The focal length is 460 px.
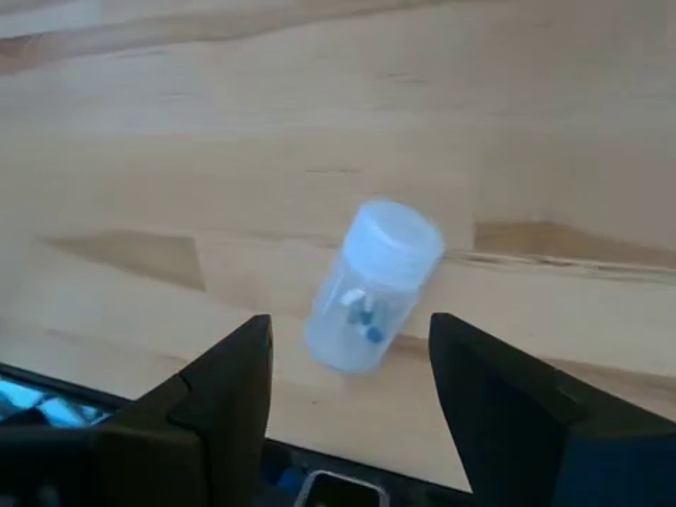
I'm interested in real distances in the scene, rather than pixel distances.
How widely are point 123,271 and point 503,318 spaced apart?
193mm

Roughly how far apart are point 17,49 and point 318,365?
0.661 feet

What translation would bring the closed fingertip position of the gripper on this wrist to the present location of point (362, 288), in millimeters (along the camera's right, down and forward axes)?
(5, -5, 76)

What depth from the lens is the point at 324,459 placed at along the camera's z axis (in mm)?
257

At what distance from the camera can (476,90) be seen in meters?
0.143

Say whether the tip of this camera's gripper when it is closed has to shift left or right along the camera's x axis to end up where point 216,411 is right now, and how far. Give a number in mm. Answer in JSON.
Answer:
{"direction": "left", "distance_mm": 22}

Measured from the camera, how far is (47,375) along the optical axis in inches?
13.24

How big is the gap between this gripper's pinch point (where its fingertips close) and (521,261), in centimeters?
8.2

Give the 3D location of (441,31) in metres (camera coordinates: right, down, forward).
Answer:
(0.031, -0.067, 0.138)

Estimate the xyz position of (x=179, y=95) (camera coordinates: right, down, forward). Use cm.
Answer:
(-6.4, -6.3, 17.9)

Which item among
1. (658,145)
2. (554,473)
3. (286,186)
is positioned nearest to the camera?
(554,473)

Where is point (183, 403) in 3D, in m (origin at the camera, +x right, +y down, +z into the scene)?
(-0.022, 0.021, 0.063)

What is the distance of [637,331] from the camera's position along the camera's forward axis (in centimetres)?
16.2

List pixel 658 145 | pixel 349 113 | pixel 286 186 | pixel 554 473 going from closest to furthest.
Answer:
pixel 554 473
pixel 658 145
pixel 349 113
pixel 286 186

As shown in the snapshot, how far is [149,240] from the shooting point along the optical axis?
22.5cm

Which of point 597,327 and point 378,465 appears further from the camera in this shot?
point 378,465

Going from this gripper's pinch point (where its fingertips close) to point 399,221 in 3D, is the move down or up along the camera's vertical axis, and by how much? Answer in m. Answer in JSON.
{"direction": "up", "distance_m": 0.030}

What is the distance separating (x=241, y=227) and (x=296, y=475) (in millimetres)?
152

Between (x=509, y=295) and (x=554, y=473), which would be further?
(x=509, y=295)

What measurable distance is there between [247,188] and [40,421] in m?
0.315

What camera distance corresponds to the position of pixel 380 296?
183mm

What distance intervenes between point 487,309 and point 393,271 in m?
0.039

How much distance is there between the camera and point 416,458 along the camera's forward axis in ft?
0.762

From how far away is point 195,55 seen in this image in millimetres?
169

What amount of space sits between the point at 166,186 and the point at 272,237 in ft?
0.182

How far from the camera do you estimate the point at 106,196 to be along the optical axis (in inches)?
8.69
